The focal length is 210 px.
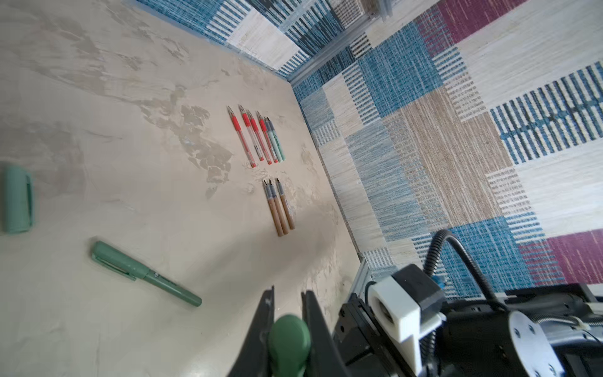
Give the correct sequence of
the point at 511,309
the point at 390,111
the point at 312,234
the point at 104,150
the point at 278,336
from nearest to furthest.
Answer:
the point at 278,336, the point at 511,309, the point at 104,150, the point at 312,234, the point at 390,111

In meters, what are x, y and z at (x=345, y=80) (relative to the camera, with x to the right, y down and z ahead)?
(0.209, -0.356, 0.787)

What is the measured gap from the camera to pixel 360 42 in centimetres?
74.4

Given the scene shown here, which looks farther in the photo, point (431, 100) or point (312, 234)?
point (431, 100)

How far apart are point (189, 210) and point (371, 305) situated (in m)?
0.268

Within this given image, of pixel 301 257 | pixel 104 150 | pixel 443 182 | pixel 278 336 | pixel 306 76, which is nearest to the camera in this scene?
pixel 278 336

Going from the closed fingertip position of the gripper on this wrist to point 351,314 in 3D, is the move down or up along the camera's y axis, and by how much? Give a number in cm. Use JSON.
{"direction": "down", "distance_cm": 8.3}

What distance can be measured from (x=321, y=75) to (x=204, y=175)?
2.169 ft

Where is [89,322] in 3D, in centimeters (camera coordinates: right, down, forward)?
(-19.1, 12.6, 20.2)

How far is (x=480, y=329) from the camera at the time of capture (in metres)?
0.196

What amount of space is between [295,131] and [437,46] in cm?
49.1

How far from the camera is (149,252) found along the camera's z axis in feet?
0.855

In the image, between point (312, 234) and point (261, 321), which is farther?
point (312, 234)

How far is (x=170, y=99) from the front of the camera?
1.189 ft

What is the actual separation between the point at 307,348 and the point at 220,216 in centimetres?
32.4

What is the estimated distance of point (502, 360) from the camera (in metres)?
0.178

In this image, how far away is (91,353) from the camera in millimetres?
196

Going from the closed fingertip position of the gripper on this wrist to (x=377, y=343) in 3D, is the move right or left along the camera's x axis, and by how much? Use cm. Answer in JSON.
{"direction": "right", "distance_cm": 8.5}

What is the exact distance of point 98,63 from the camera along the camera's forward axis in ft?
0.946

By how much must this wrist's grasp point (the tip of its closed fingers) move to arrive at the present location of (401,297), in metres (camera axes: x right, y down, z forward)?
(0.086, 0.032, 0.067)

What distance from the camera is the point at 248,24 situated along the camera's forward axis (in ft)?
1.841

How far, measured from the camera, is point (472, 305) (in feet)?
0.757

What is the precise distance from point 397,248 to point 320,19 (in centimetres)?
77.1

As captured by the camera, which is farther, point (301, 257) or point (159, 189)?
point (301, 257)

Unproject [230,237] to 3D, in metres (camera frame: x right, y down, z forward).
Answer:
(-0.101, 0.090, 0.363)

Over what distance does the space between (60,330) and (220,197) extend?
0.742 feet

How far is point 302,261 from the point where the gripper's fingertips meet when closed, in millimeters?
431
